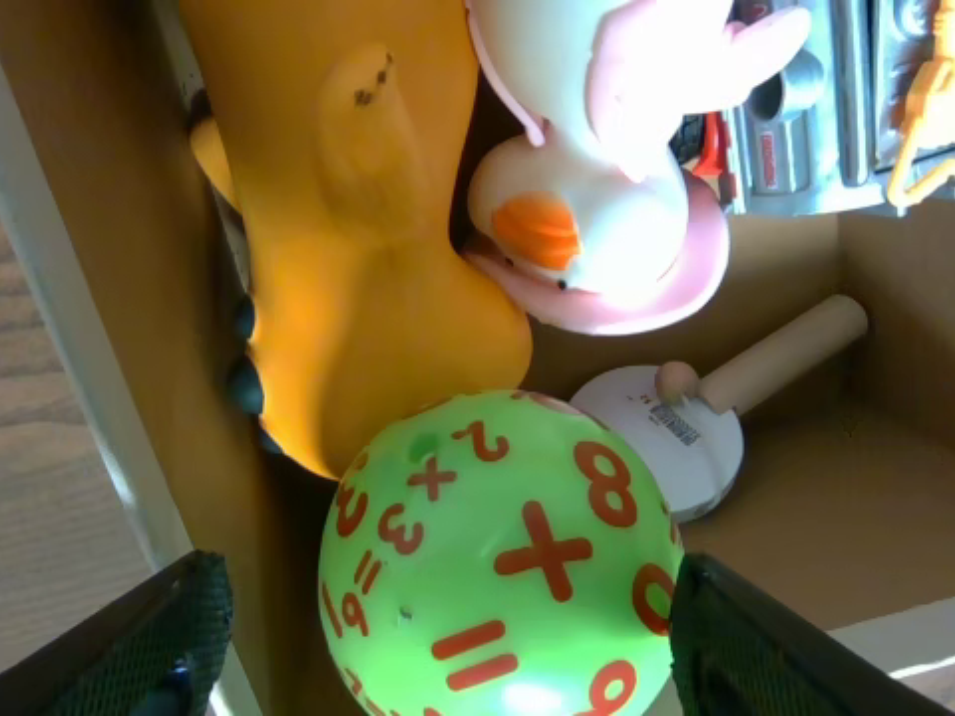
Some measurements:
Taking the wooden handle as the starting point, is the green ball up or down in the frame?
down

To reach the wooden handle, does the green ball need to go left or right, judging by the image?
right

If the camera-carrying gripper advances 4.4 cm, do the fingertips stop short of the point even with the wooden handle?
yes

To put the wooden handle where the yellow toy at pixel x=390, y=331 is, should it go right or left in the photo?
left

